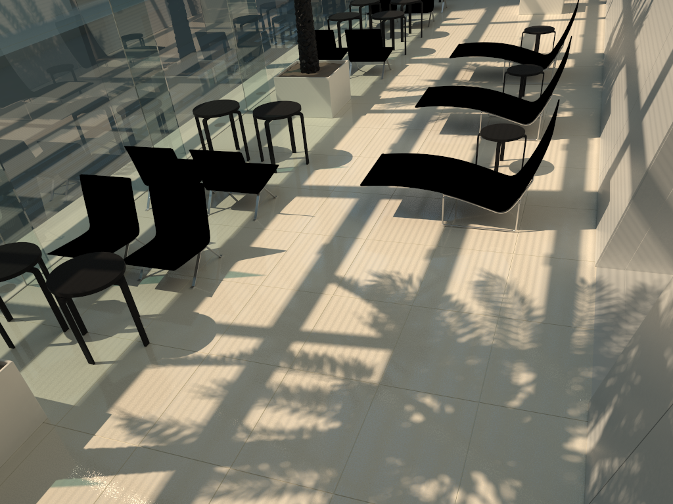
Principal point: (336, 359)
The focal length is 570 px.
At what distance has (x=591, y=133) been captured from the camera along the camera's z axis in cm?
829

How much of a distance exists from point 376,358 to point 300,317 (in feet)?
3.22

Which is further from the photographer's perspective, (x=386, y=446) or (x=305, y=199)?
(x=305, y=199)

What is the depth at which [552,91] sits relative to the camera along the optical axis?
7772 millimetres

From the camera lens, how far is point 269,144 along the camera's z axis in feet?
26.1

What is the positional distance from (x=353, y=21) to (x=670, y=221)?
11606 mm

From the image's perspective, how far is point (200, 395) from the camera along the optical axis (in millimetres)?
4877

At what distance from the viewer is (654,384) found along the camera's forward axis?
10.7 ft

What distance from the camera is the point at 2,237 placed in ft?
19.9

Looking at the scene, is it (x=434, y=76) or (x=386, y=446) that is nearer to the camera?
(x=386, y=446)

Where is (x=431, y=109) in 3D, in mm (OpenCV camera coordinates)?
(1597, -4198, 9638)

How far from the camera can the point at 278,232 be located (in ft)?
22.6

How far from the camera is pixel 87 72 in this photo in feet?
22.3

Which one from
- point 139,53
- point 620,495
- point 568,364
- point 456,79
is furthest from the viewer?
point 456,79

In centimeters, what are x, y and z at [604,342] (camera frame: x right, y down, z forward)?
(231, -14, 493)

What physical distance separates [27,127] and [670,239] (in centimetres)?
665

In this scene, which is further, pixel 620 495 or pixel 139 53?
pixel 139 53

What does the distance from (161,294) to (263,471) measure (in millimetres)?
2763

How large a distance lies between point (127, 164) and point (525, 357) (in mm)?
5855

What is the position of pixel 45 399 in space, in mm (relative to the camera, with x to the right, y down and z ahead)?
(-2542, 363, 5009)

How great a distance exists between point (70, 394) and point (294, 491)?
7.68ft

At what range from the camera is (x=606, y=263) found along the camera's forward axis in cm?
571

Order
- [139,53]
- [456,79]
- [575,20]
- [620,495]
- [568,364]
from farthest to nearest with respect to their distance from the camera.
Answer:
[575,20], [456,79], [139,53], [568,364], [620,495]
